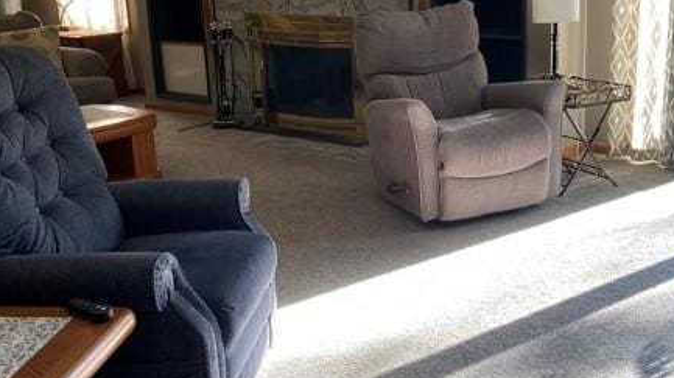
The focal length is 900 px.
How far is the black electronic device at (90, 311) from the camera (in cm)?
210.9
